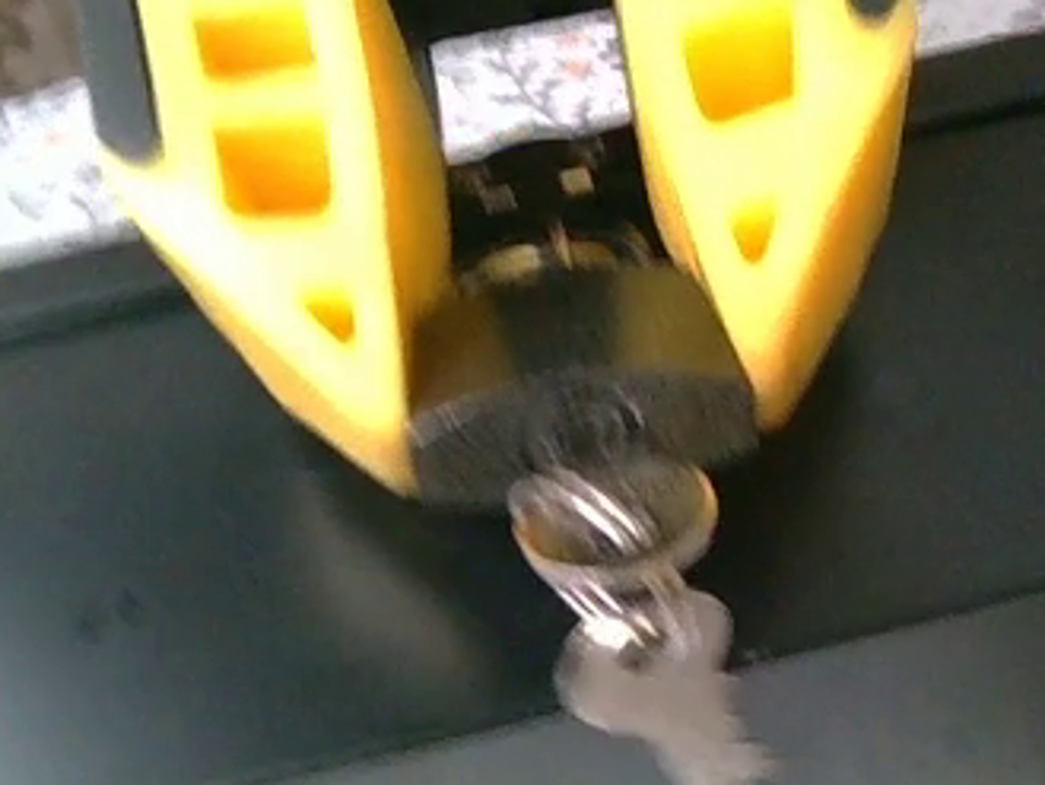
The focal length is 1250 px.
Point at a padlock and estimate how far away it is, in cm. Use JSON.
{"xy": [554, 360], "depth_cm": 11.0}
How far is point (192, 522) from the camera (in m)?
0.155
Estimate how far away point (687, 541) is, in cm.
10.6
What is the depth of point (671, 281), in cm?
12.2
